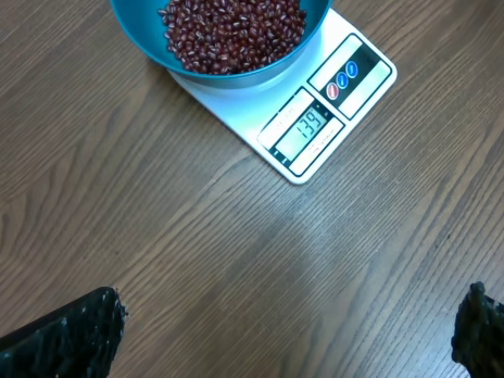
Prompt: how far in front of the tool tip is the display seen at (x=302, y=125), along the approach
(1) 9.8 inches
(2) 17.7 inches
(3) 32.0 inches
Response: (1) 9.8 inches

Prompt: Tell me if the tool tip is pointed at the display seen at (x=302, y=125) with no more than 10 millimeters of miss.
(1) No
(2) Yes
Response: (1) No

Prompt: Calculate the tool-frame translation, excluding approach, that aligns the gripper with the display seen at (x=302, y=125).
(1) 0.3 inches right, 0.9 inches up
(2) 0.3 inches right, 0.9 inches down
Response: (2) 0.3 inches right, 0.9 inches down

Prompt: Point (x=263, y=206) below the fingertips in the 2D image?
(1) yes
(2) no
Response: (2) no

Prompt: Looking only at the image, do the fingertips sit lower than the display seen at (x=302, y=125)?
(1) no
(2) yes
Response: (2) yes

